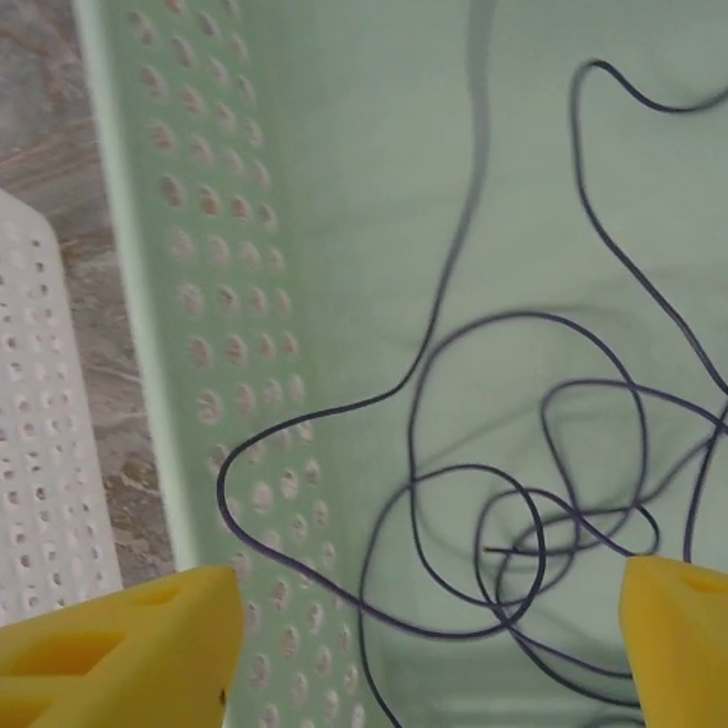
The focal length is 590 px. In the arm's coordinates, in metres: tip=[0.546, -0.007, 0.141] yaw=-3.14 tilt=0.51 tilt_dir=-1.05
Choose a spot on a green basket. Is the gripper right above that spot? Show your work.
Green basket: pixel (164, 304)
Going straight down, the gripper lands at: (516, 465)
Error right in the image ~ -0.079 m
Error up in the image ~ 0.052 m
Image right, in the arm's axes = (cos(yaw), sin(yaw)) = (cos(-3.14), sin(-3.14)) = (-1.000, -0.002)
Image up, in the arm's axes = (-sin(yaw), cos(yaw)) = (0.002, -1.000)
Move = error right * image right + error up * image up = -0.079 * (-1.000, -0.002) + 0.052 * (0.002, -1.000) = (0.079, -0.052) m
New position = tip + move = (0.546, -0.007) + (0.079, -0.052) = (0.625, -0.059) m
Length of the move = sqrt(0.079**2 + (-0.052)**2) = 0.095 m
Lined up (within 0.02 m)? 0.095 >= 0.02, so no
